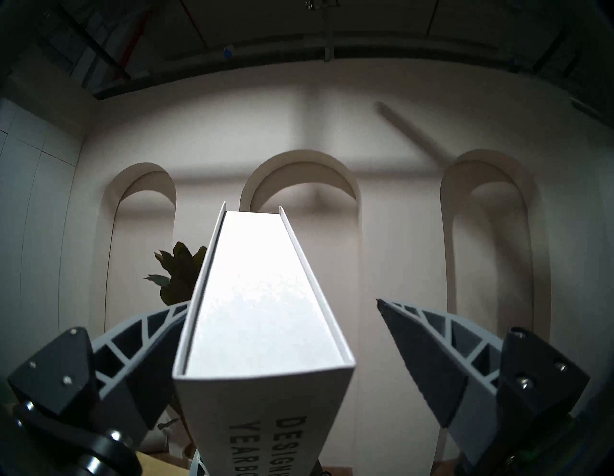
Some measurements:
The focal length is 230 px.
In the actual world, the spot at pixel 392,295 is how far from the spot at pixel 298,85, in m? Return JSON.
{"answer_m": 1.61}
What's the range from the camera to the spot at pixel 392,295, in m? Return JSON.
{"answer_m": 1.33}
Which is more close to camera, the spot at pixel 382,169 or the spot at pixel 196,129? Return JSON.
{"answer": "spot at pixel 382,169"}
Figure out whether the spot at pixel 448,261 or the spot at pixel 107,231 is nearer the camera. Return JSON.
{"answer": "spot at pixel 448,261"}
